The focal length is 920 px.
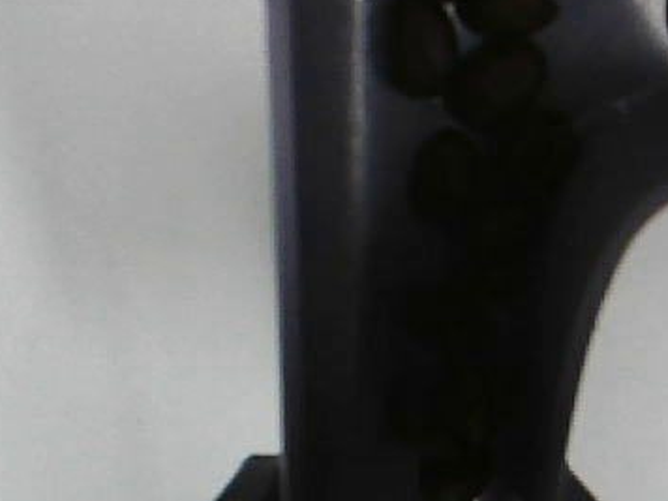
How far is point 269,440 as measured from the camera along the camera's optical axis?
0.610 ft

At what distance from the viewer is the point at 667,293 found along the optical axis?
163 millimetres

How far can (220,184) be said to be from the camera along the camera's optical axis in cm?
16.3

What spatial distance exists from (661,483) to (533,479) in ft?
0.286

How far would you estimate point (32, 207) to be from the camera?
6.65 inches

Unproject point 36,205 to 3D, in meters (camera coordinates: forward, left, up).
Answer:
(0.169, 0.052, 0.008)

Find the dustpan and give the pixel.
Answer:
(323, 246)

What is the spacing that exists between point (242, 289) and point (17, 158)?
4.4 centimetres

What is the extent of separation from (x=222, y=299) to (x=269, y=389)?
0.021 metres

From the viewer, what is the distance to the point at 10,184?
6.60 inches

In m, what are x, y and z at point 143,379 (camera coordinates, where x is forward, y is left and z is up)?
(0.182, 0.037, -0.025)

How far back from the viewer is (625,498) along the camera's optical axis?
0.183m

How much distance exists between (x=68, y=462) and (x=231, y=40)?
0.310ft

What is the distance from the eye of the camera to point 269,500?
102 mm

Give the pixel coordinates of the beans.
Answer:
(494, 77)

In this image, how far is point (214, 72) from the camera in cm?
15.5
